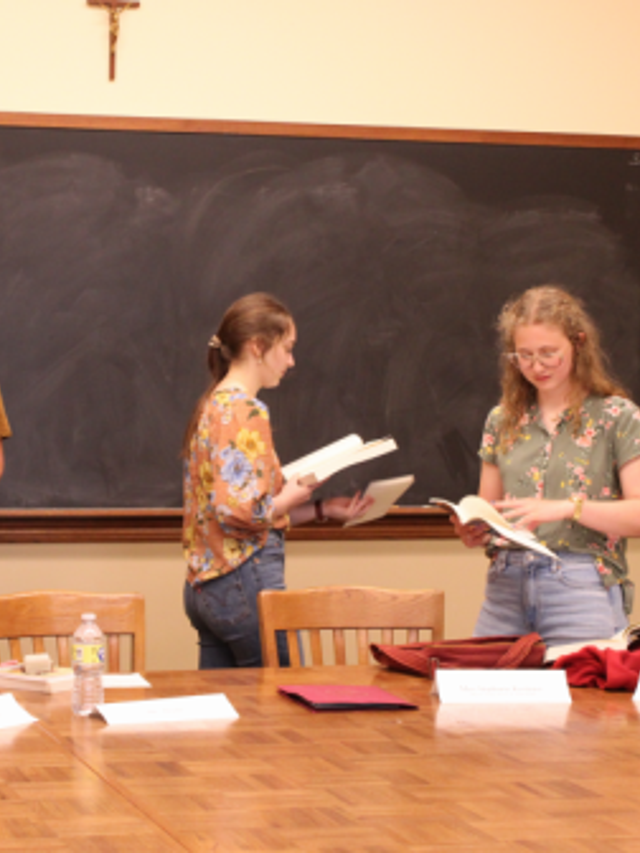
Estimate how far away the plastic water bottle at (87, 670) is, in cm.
232.4
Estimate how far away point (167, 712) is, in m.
2.309
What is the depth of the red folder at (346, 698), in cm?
240.7
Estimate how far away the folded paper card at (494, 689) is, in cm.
249.6
